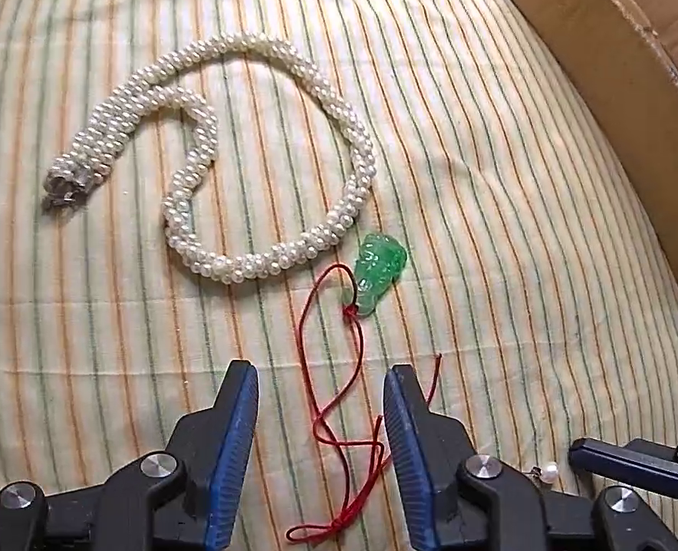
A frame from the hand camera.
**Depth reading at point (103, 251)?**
Approximately 140 millimeters.

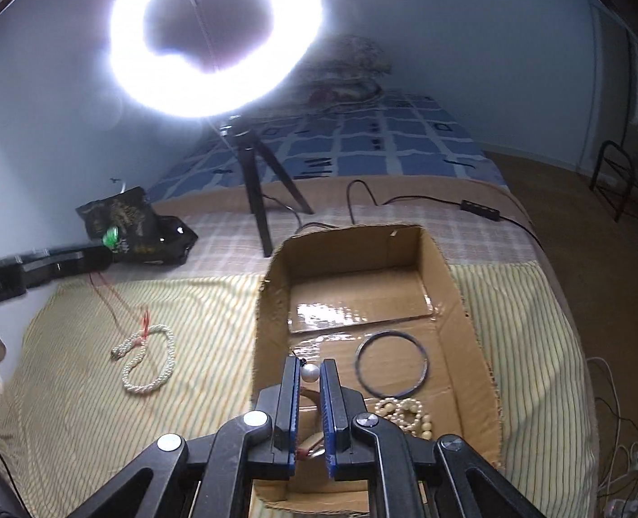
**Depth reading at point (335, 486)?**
Approximately 166 millimeters.

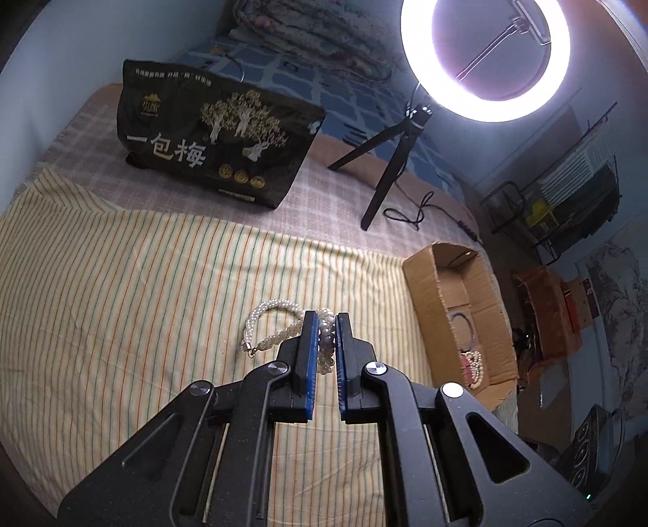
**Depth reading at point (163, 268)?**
Approximately 207 millimeters.

